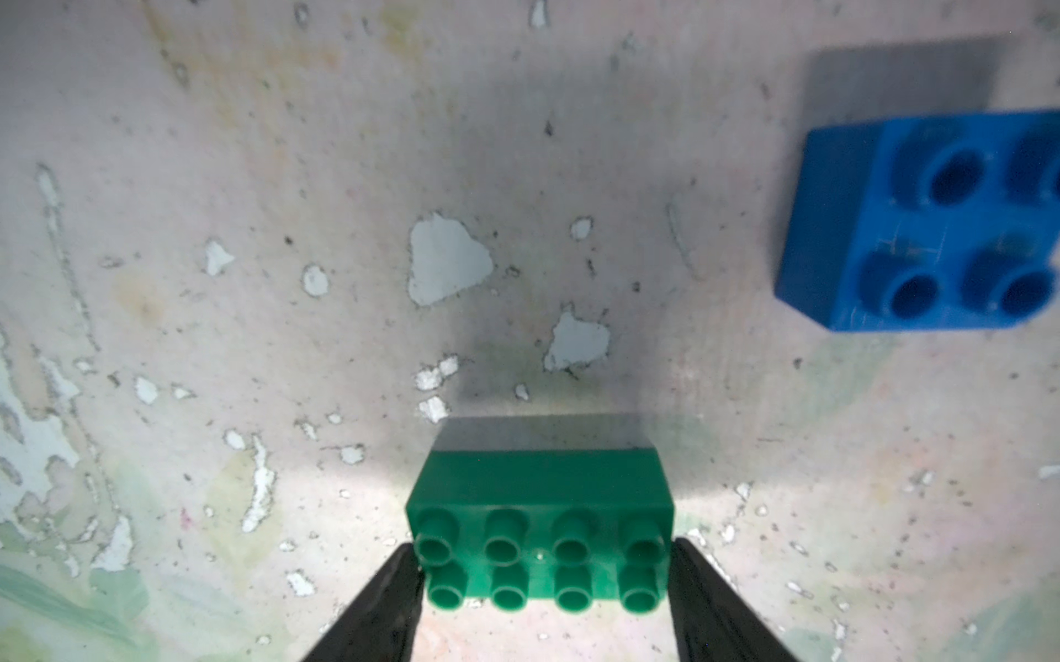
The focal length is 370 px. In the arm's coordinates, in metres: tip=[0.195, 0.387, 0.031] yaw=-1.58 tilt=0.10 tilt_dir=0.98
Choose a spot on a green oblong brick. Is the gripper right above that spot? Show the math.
Green oblong brick: at (539, 503)
Where the gripper would land: (537, 554)
Gap right in the picture ≈ 0.000 m
Gap up in the picture ≈ 0.018 m
Picture right, in the arm's axes = (cos(yaw), sin(yaw)) = (cos(-1.58), sin(-1.58)) = (-0.009, -1.000)
Picture up, in the arm's axes = (-sin(yaw), cos(yaw)) = (1.000, -0.009)
Move = gap right * picture right + gap up * picture up = 0.000 * (-0.009, -1.000) + 0.018 * (1.000, -0.009) = (0.018, 0.000) m
Target = tip + move = (0.195, 0.387) + (0.018, 0.000) = (0.213, 0.387) m
Length of the move = sqrt(0.018^2 + 0.000^2) = 0.018 m
Lined up (within 0.02 m)? 0.018 < 0.02, so yes
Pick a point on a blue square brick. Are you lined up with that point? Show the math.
Blue square brick: at (929, 224)
Where the gripper would land: (537, 554)
Gap right in the picture ≈ 0.064 m
Gap up in the picture ≈ 0.077 m
Picture right, in the arm's axes = (cos(yaw), sin(yaw)) = (cos(-1.58), sin(-1.58)) = (-0.009, -1.000)
Picture up, in the arm's axes = (-sin(yaw), cos(yaw)) = (1.000, -0.009)
Move = gap right * picture right + gap up * picture up = 0.064 * (-0.009, -1.000) + 0.077 * (1.000, -0.009) = (0.076, -0.065) m
Target = tip + move = (0.195, 0.387) + (0.076, -0.065) = (0.271, 0.322) m
Length of the move = sqrt(0.076^2 + (-0.065)^2) = 0.100 m
Lined up (within 0.02 m)? 0.100 >= 0.02, so no
